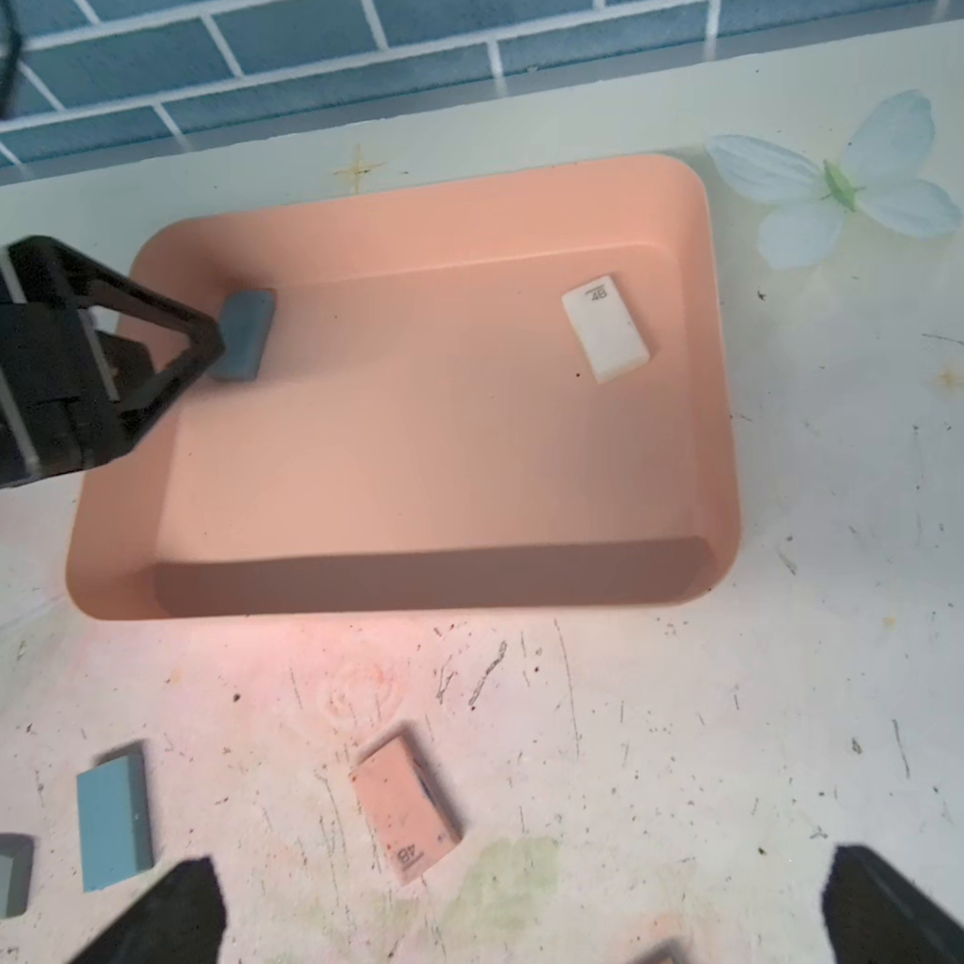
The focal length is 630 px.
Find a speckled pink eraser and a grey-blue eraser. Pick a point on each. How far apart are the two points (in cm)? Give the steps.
Speckled pink eraser: pixel (415, 827), depth ≈ 24.1 cm
Grey-blue eraser: pixel (109, 788), depth ≈ 26.7 cm
Gap across the image ≈ 13.3 cm
Depth gap = 26.7 - 24.1 = 2.6 cm
Straight-line distance = √(gap across the image² + depth gap²) = √(13.3² + 2.6²) = 13.6 cm
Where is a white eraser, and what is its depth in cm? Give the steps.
Location: (596, 307)
Opposite edges: (585, 285), (625, 372)
Size in pixels = √((625 - 585)² + (372 - 285)²) = 96 px
Actual size ≈ 4.6 cm
Distance from the camera = focal length · actual size / size in pixels = 630 · 4.6 / 96 = 30.2 cm
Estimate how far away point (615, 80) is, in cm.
35.5
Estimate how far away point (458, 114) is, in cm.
36.9
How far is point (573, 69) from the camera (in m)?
0.382
